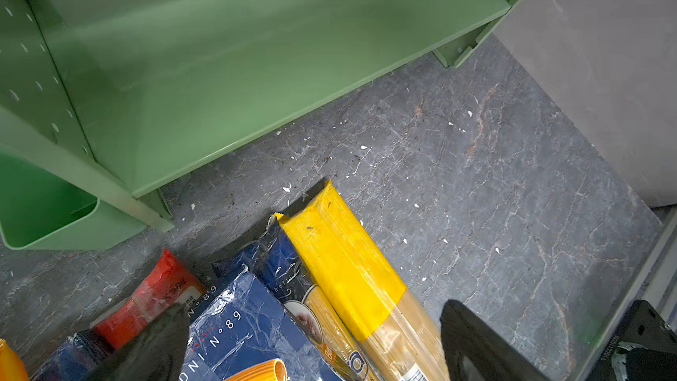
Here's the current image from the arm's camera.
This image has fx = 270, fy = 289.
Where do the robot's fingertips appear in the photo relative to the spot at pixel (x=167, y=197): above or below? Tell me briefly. In the photo, the robot's fingertips are below the spot at pixel (x=167, y=197).
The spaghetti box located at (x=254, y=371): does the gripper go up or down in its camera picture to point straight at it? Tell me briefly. Down, in its own frame.
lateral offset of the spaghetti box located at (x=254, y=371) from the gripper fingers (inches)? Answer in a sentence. I'd say 1.8 inches left.
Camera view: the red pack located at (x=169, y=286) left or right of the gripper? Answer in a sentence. It's left for the red pack.
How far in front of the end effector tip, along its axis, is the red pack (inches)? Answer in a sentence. That'd be 4.8 inches.
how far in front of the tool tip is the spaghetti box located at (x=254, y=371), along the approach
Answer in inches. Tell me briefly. 2.1 inches in the pointing direction.
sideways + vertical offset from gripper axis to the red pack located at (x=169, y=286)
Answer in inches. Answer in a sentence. Move the gripper 5.5 inches left and 4.8 inches down.
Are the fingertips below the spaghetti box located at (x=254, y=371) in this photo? No.
